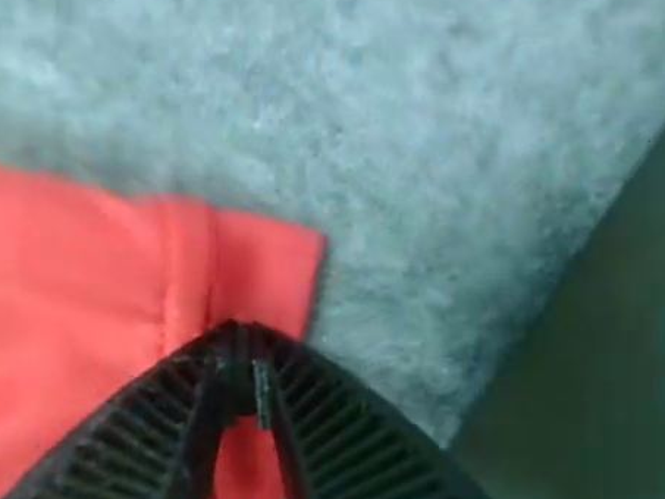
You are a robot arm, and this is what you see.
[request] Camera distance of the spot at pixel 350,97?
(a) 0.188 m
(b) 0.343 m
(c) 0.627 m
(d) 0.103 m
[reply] d
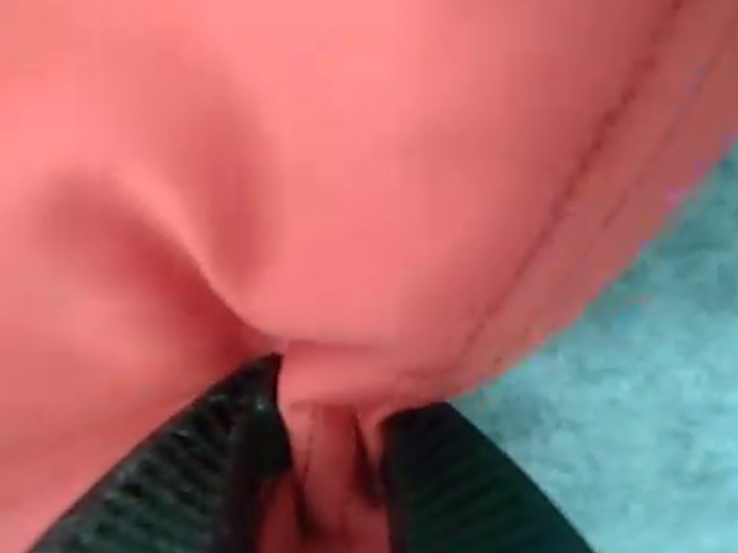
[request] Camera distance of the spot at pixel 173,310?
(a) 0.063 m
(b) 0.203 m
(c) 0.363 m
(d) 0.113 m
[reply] d
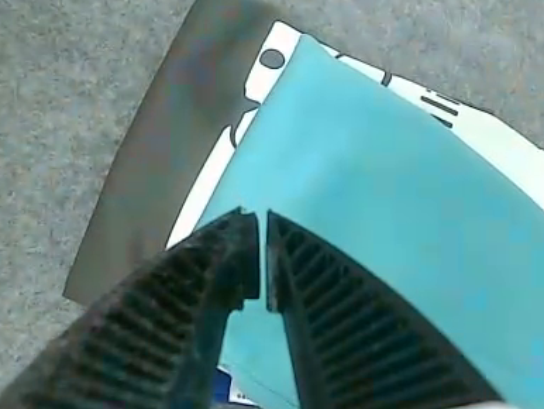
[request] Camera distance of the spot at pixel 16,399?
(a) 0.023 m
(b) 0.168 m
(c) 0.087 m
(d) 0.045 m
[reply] c
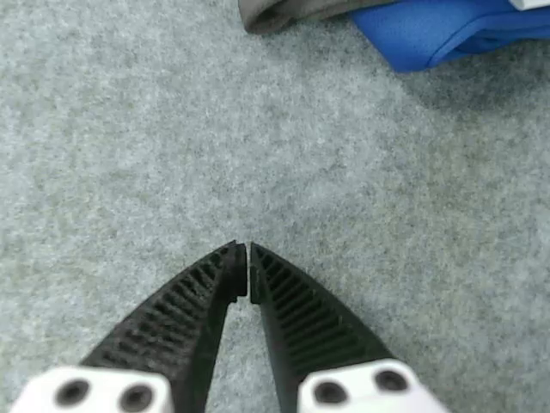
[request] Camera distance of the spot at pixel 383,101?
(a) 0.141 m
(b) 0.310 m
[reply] a
